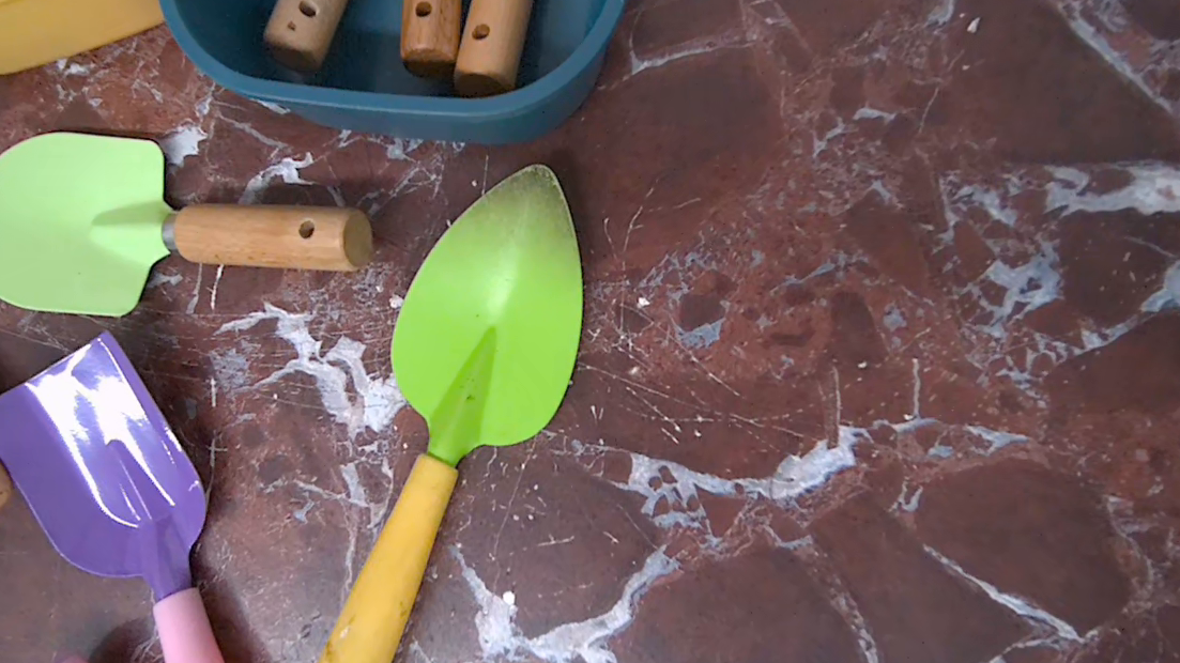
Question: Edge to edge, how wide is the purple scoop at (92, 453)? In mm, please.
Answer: 65 mm.

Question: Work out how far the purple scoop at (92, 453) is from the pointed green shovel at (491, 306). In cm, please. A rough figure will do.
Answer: 17 cm.

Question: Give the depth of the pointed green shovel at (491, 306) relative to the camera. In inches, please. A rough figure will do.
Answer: 11 in.

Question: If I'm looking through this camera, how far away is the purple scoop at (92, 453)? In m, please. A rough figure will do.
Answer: 0.29 m.

